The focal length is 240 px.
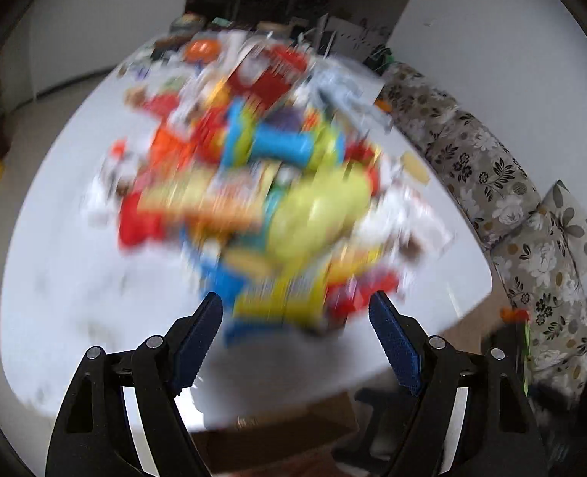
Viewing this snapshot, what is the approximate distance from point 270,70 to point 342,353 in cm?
25.9

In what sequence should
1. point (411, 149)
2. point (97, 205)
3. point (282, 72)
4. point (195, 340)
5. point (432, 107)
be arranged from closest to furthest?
point (195, 340) → point (282, 72) → point (97, 205) → point (411, 149) → point (432, 107)

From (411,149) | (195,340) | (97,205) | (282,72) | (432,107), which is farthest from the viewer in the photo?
(432,107)

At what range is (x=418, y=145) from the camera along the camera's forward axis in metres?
1.39

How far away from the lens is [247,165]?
0.611ft

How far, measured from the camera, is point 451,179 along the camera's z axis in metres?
1.21

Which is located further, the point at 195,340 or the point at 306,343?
the point at 306,343

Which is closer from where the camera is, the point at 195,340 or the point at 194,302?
the point at 195,340

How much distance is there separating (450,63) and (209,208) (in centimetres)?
199.6

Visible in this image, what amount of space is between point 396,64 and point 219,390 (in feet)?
7.17

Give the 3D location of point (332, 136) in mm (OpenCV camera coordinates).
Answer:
(36, -96, 205)

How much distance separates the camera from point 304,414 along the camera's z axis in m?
0.71

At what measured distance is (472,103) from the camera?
1.01 m

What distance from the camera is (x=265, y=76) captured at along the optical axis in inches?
6.15

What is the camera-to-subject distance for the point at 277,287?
16.8cm

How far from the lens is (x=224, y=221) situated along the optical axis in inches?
6.15

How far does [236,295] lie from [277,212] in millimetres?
75

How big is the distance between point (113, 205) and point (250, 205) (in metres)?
0.17

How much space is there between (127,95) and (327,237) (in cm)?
45.6

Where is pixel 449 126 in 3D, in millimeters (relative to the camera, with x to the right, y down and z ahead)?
(1007, -724, 1136)

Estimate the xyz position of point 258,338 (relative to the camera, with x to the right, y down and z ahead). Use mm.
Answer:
(-31, 88, 193)

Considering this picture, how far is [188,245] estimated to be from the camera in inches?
7.94

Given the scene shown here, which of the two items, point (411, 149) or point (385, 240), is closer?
point (385, 240)
